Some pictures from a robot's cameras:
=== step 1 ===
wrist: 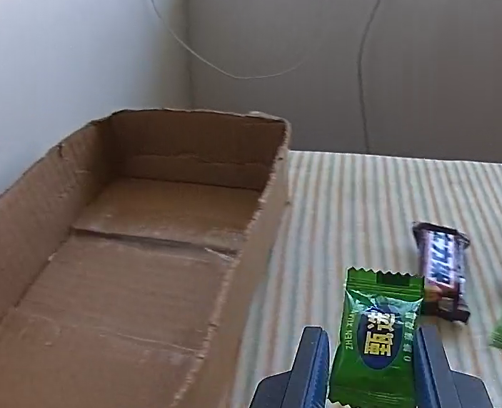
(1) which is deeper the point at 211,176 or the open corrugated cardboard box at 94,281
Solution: point at 211,176
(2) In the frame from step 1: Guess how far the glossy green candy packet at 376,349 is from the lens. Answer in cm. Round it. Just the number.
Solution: 11
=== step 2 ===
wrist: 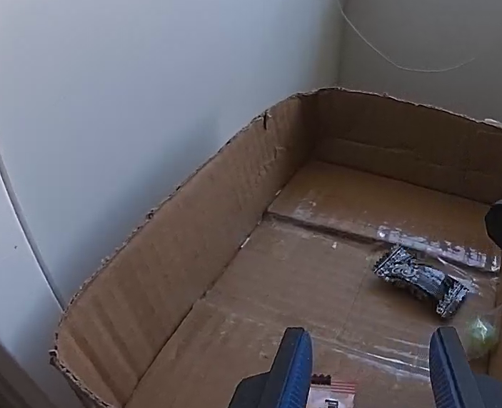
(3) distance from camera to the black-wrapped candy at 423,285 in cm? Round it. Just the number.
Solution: 22
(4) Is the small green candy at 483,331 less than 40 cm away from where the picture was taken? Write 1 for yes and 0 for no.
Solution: 1
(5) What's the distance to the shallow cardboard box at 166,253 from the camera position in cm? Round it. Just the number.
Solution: 21
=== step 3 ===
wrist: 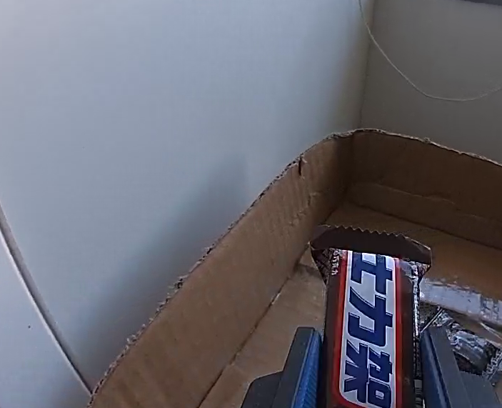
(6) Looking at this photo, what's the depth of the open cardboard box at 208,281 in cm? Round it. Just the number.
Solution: 19
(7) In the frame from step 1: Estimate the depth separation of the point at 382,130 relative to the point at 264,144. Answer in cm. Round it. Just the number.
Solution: 40
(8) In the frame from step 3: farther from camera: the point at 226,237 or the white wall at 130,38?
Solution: point at 226,237
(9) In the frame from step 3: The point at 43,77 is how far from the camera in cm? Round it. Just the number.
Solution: 13
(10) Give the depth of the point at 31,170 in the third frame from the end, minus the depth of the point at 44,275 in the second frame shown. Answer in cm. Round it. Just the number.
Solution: 11
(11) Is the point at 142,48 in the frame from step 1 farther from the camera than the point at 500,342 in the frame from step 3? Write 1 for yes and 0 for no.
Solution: 1
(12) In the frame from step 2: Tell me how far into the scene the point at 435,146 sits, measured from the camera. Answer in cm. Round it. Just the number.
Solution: 29
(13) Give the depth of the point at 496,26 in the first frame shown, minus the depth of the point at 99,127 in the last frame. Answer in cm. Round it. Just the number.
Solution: 43
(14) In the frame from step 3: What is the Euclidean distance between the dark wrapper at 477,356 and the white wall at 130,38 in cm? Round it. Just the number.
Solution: 22
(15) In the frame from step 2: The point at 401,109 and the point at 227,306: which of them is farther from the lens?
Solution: point at 401,109
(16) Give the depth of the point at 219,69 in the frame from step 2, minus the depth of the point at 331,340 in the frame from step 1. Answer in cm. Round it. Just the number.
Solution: 8
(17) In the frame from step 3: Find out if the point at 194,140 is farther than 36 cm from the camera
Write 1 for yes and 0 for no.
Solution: 0
